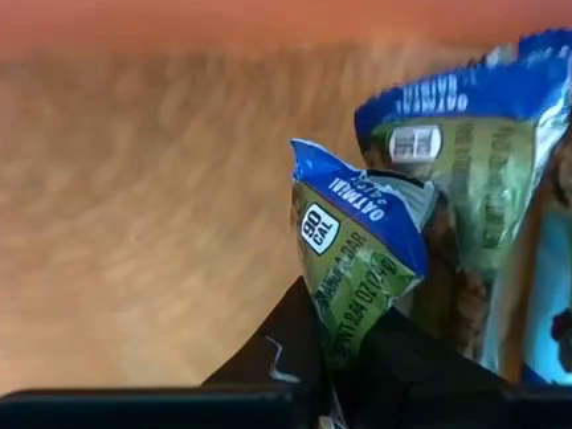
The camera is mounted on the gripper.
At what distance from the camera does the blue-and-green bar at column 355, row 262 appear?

~7.9 cm

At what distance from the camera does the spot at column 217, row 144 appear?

~11.4 cm

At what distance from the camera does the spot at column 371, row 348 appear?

~7.1 cm

